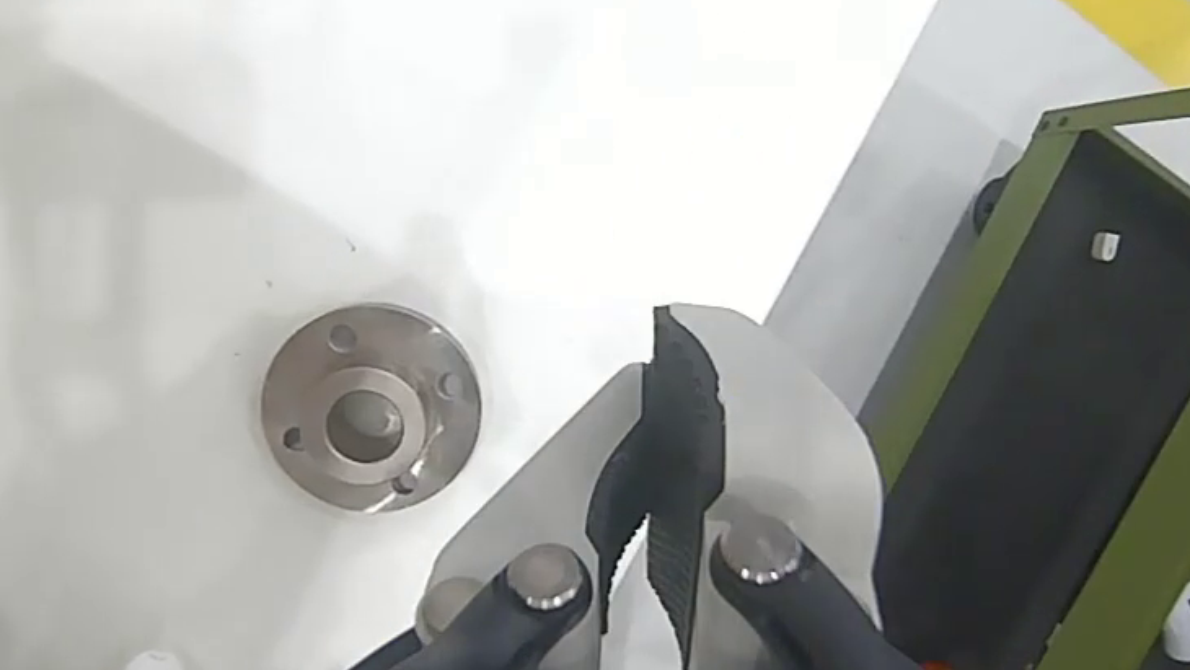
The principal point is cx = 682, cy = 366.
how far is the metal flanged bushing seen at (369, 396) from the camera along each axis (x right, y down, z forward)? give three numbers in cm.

[-7.5, 0.5, 20.6]

